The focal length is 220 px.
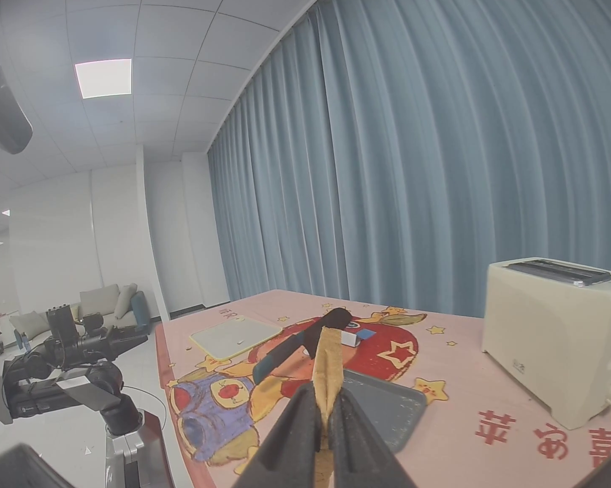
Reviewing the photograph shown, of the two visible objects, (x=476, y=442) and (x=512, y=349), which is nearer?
(x=476, y=442)

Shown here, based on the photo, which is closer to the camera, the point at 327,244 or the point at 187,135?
the point at 327,244

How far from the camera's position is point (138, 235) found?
3275 mm

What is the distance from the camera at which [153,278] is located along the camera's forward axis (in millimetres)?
2980

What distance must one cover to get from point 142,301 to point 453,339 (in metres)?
3.962

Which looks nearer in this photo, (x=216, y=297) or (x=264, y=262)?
(x=264, y=262)

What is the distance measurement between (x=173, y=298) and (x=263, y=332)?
3.840 meters

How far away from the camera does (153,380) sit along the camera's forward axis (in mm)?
1570

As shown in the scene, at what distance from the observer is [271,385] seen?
0.320 meters

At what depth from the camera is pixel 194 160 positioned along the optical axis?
12.415 feet

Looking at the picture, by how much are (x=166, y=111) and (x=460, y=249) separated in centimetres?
341.2

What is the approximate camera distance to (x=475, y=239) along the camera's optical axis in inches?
29.54

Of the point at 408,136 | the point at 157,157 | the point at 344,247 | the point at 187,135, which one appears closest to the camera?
the point at 408,136

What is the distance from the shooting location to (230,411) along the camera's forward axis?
262mm

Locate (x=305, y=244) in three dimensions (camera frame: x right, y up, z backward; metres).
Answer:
(0.003, -0.003, -1.721)

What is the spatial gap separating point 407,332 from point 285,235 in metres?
1.594

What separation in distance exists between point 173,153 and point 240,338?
4223mm

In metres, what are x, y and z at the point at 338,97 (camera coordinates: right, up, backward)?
(0.183, 0.924, -1.243)

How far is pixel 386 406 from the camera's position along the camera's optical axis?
224 millimetres

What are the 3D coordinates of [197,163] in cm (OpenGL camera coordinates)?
(-199.4, 151.9, -381.0)

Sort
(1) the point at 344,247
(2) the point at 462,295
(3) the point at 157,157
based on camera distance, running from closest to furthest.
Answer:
(2) the point at 462,295 < (1) the point at 344,247 < (3) the point at 157,157

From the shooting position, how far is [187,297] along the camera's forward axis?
12.173 ft

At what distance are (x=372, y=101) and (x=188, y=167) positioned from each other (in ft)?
12.095
